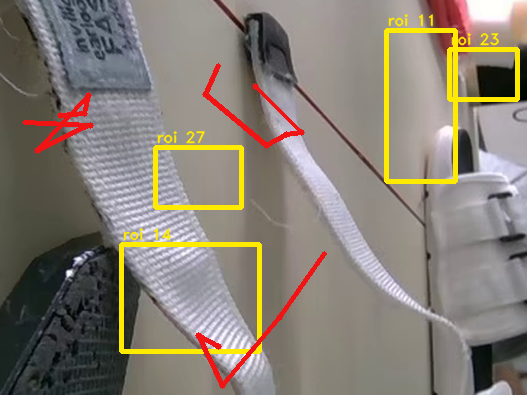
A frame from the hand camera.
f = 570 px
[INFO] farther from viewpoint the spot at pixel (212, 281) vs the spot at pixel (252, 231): The spot at pixel (252, 231)
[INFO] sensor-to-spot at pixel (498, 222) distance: 37.1 centimetres
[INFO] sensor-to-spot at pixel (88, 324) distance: 7.5 centimetres
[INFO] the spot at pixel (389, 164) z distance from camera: 31.2 centimetres
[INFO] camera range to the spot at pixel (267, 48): 15.8 centimetres
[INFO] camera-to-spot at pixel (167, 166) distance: 9.7 centimetres
